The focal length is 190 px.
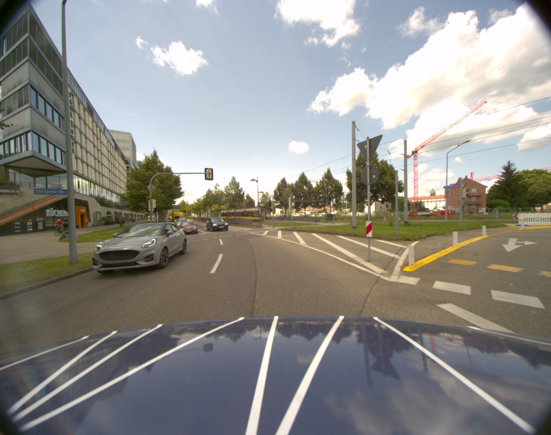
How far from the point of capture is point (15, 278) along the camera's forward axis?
6170 mm

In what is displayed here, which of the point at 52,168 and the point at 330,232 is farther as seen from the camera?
the point at 52,168

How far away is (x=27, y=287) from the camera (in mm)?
5058

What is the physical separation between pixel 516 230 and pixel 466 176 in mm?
79384

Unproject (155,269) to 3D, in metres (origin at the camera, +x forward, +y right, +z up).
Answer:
(5.85, -3.66, -1.49)

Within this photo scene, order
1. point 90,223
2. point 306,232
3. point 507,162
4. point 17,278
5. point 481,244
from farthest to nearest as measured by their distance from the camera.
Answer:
point 507,162 → point 90,223 → point 306,232 → point 481,244 → point 17,278

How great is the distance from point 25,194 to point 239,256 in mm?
37652

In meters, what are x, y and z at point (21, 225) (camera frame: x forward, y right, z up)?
(22.44, -29.55, -0.62)

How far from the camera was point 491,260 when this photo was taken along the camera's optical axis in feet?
19.0

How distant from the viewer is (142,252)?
5.66m

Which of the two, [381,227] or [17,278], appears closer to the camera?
[17,278]

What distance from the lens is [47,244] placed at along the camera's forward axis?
1410cm

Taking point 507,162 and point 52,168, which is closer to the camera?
point 52,168

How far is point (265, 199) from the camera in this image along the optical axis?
4822cm

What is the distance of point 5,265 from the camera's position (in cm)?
810

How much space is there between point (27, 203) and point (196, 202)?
45.0 meters

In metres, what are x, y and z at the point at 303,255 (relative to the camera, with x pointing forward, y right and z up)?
(7.74, 1.07, -1.42)

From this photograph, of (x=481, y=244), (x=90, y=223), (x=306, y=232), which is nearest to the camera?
(x=481, y=244)

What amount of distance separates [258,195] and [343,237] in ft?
49.5

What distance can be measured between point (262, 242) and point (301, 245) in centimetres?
311

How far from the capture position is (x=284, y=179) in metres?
62.7

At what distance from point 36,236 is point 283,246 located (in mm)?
28152

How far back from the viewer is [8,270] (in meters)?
7.24
